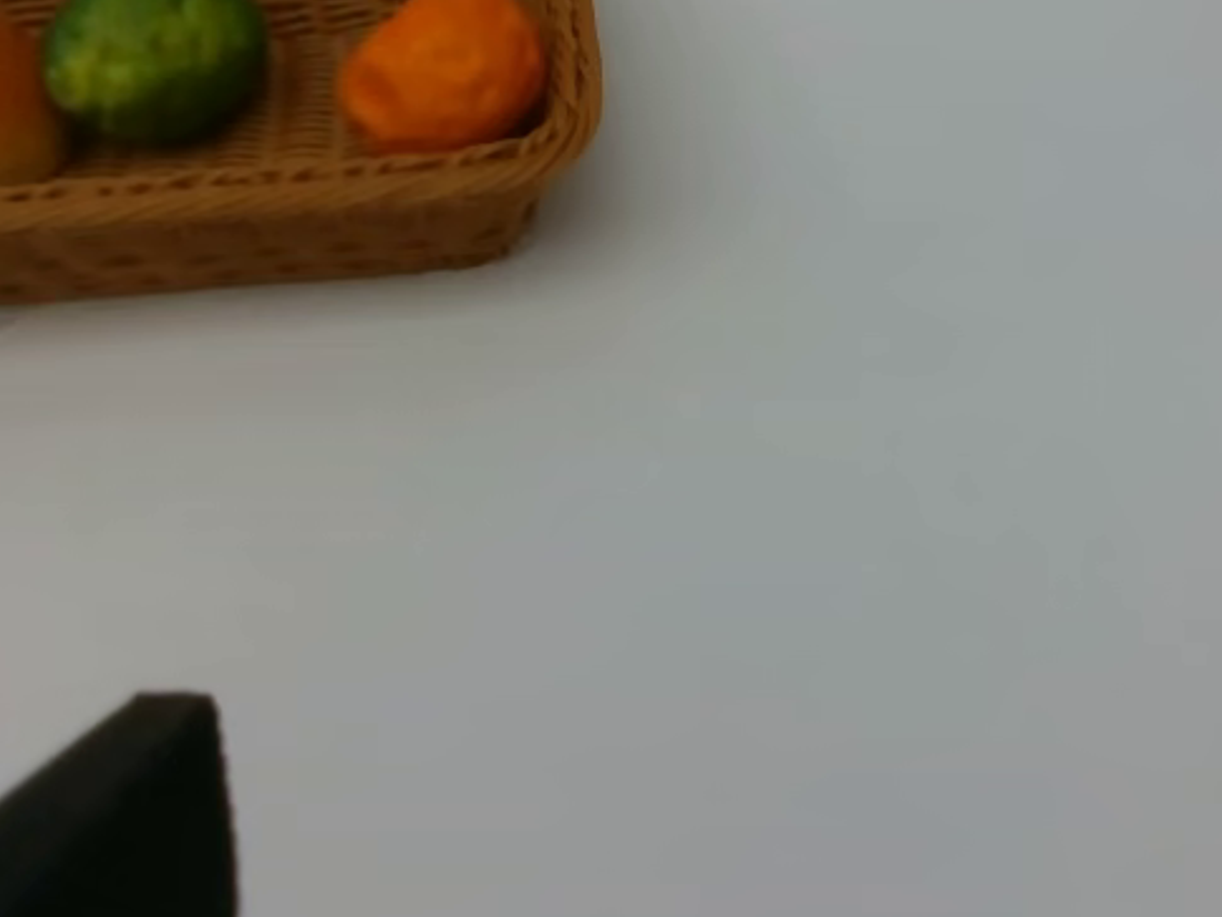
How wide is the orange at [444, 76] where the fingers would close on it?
roughly 7.3 cm
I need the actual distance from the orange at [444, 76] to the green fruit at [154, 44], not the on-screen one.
roughly 11.8 cm
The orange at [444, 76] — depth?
roughly 51.4 cm
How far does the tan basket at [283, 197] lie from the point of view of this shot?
roughly 48.6 cm
